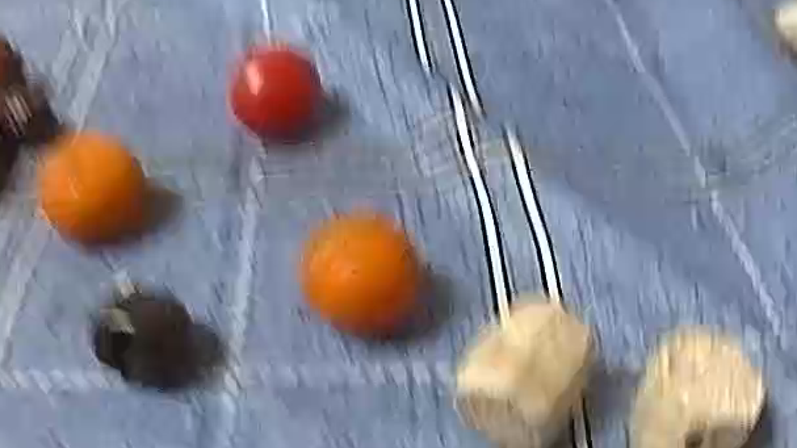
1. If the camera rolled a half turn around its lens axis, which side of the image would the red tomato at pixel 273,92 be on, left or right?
Right.
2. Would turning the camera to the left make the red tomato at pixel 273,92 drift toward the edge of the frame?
No.
